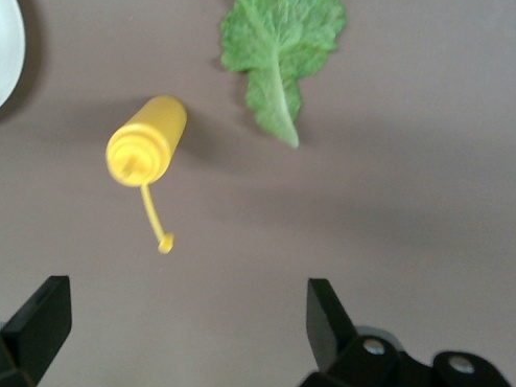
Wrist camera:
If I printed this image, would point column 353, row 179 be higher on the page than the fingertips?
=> yes
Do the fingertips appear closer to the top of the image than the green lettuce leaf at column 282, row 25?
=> no
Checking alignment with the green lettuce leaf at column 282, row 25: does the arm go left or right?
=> right
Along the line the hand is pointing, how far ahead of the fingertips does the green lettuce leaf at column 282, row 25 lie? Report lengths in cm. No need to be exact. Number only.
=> 24
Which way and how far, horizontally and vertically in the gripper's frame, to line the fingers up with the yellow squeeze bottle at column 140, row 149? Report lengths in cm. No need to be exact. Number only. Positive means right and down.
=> (-4, -4)
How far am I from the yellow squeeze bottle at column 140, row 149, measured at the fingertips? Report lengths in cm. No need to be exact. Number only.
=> 14
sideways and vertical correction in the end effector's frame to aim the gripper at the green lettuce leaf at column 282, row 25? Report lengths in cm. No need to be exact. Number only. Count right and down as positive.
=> (7, -14)
